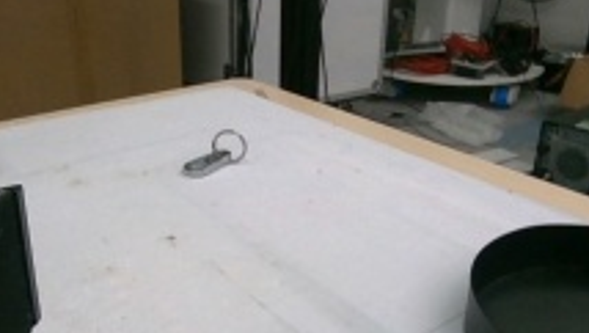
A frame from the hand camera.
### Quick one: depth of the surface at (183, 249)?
0.38 meters

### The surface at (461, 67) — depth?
3.03 meters

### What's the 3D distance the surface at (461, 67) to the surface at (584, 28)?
0.92 meters

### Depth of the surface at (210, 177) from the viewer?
0.49 meters

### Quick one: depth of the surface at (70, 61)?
1.96 meters

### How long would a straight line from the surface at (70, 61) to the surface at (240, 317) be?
1.85 meters

